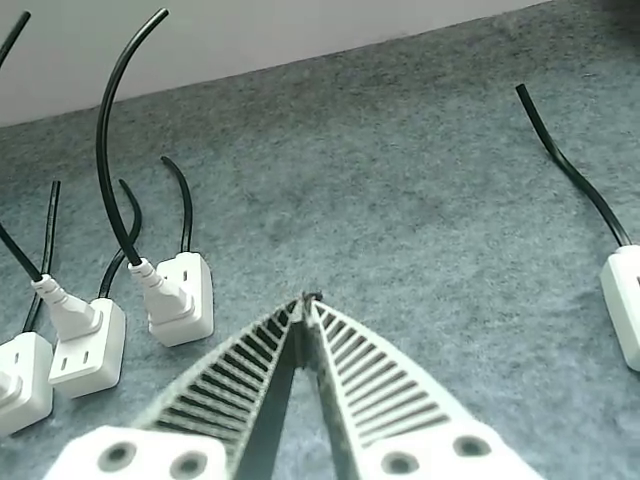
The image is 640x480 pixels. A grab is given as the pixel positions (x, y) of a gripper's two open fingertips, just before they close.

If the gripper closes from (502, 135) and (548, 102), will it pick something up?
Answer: Yes

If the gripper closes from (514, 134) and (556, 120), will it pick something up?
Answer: Yes

